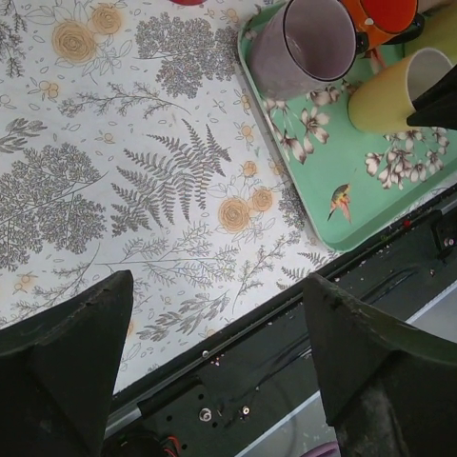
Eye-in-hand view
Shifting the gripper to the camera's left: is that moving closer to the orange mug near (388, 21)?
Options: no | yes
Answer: no
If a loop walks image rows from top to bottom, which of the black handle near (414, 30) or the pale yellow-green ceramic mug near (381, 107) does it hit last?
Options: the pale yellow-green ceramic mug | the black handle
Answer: the pale yellow-green ceramic mug
